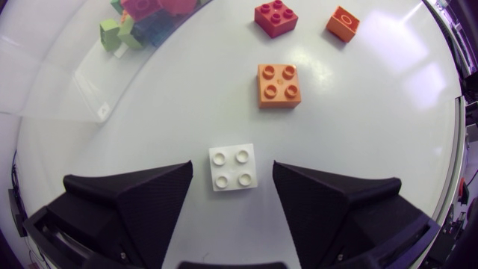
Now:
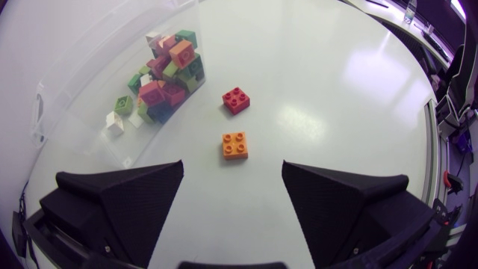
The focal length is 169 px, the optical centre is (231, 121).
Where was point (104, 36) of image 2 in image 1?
out of view
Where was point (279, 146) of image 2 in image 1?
[338, 96]
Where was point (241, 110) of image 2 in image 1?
[284, 33]
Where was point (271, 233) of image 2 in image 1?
hidden
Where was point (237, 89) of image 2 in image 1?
[278, 2]
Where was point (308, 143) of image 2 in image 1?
[370, 99]
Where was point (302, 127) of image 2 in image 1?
[363, 75]
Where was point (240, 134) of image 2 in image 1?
[291, 68]
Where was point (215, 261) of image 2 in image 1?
[234, 260]
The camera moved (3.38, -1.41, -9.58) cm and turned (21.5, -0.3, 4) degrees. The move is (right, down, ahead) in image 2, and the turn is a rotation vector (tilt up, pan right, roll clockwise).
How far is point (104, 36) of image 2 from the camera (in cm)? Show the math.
Same point in image 1: out of view, so can't triangulate
Estimated depth ≈ 21.3 cm
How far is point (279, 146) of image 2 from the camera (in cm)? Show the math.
Same point in image 1: (338, 96)
Lens distortion: too large to triangulate
Estimated depth ≈ 23.2 cm
